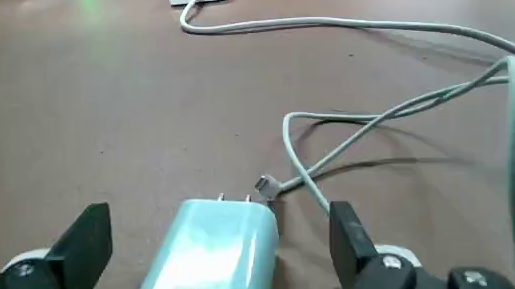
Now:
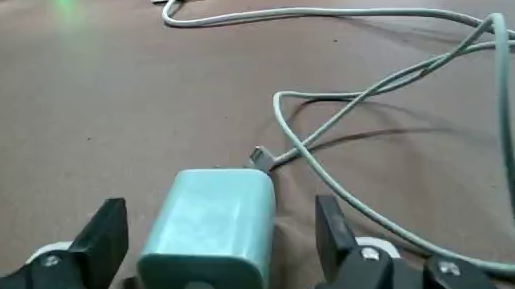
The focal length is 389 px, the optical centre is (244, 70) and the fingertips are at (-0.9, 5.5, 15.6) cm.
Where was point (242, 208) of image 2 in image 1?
[242, 246]
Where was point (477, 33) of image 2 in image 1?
[494, 71]
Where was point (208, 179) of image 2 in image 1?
[210, 211]
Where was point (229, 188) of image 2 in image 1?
[230, 223]
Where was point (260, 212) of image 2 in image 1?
[260, 251]
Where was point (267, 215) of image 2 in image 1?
[267, 254]
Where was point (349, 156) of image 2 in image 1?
[358, 184]
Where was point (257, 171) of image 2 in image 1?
[259, 205]
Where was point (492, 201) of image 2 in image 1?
[503, 245]
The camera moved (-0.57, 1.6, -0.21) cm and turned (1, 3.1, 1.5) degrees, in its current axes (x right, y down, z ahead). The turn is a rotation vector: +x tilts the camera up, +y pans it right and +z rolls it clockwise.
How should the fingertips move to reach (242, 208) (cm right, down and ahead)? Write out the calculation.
Same point in image 1: (242, 246)
Lens distortion: small
With the camera's turn undone = (242, 246) rotated by (-1, -3.1, -1.5) degrees = (226, 255)
Disparity in y = 255 - 208 = 47 px
Pixels from centre = 255 - 70 = 185 px
Depth = (focal length * move down - pixels from centre * move ahead) / disparity = (389 * 1.6 - 185 * (-0.21)) / 47 = (622.4 - (-38.85)) / 47 = 661.25 / 47 = 14.1 cm
Right of the camera = (x - centre x) * depth / focal length = (242 - 244) * 14.1 / 389 = -0.1 cm
Down from the camera = (y - centre y) * depth / focal length = (208 - 70) * 14.1 / 389 = 5.0 cm
Offset = (right, down, depth) - fingertips = (-0.1, 5.0, 14.1) - (-0.9, 5.5, 15.6) = (0.8, -0.5, -1.5) cm
Would closing now pinch that exact spot? yes
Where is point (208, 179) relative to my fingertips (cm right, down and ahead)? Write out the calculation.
Same point in image 1: (210, 211)
Lens distortion: small
With the camera's turn undone = (210, 211) rotated by (-1, -3.1, -1.5) degrees = (192, 221)
Disparity in y = 221 - 179 = 42 px
Pixels from centre = 221 - 70 = 151 px
Depth = (focal length * move down - pixels from centre * move ahead) / disparity = (389 * 1.6 - 151 * (-0.21)) / 42 = (622.4 - (-31.71)) / 42 = 654.11 / 42 = 15.6 cm
Right of the camera = (x - centre x) * depth / focal length = (208 - 244) * 15.6 / 389 = -1.4 cm
Down from the camera = (y - centre y) * depth / focal length = (179 - 70) * 15.6 / 389 = 4.4 cm
Offset = (right, down, depth) - fingertips = (-1.4, 4.4, 15.6) - (-0.9, 5.5, 15.6) = (-0.5, -1.1, 0.0) cm
Would closing now pinch that exact spot? maybe
